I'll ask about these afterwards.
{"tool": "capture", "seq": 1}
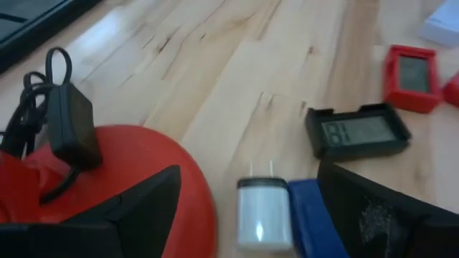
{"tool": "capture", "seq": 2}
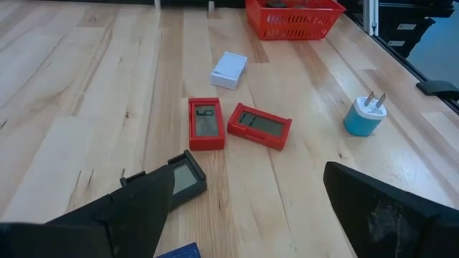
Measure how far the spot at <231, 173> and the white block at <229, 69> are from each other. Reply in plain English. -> The estimated distance from the white block at <229, 69> to the spot at <231, 173> is 5.8 inches.
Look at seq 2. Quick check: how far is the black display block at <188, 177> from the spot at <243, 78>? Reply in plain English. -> In the real scene, the black display block at <188, 177> and the spot at <243, 78> are separated by 7.0 inches, point to point.
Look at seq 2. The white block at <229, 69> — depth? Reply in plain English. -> The white block at <229, 69> is at a depth of 12.0 inches.
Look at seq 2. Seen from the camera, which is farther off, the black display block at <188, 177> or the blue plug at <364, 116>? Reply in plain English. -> Of the black display block at <188, 177> and the blue plug at <364, 116>, the camera is farther from the blue plug.
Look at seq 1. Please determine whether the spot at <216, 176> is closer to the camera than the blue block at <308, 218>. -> No
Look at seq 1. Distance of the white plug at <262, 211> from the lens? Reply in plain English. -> The white plug at <262, 211> is at a depth of 4.6 inches.
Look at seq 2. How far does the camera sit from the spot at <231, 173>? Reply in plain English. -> The z-distance from the camera to the spot at <231, 173> is 8.5 inches.
